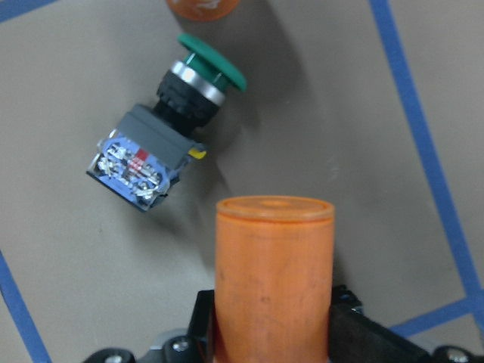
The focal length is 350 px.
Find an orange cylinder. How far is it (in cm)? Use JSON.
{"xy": [274, 240], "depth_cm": 12.5}
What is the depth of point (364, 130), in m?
0.191
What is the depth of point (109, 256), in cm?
19.2
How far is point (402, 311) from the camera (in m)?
0.200
